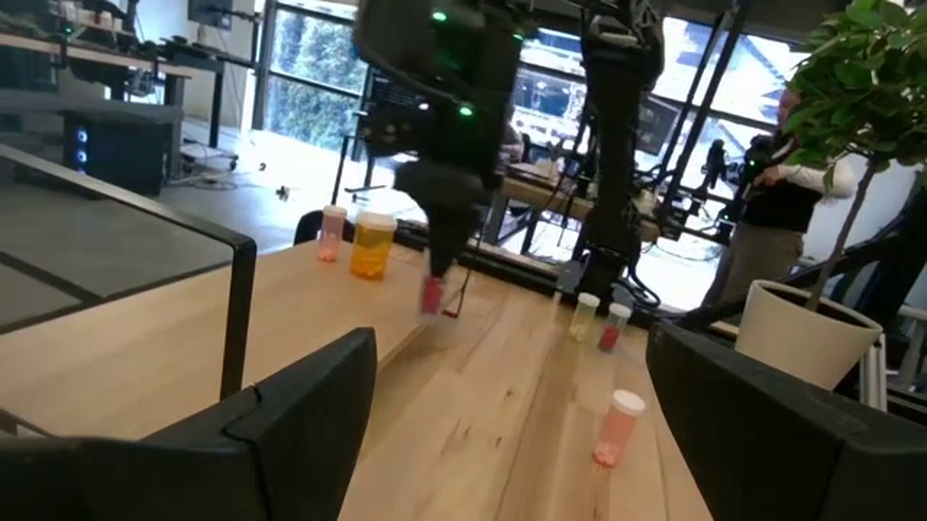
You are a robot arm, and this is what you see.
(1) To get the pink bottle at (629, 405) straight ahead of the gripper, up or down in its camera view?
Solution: Shift down, then it points at the pink bottle at (629, 405).
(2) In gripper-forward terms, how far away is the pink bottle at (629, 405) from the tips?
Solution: Something like 22.5 cm.
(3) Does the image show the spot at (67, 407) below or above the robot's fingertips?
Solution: In the image, the spot at (67, 407) is below the robot's fingertips.
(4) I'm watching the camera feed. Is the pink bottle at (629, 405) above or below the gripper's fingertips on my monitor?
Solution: In the shot, the pink bottle at (629, 405) is below the gripper's fingertips.
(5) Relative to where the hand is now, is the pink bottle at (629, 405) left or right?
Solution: From what I can see, right.
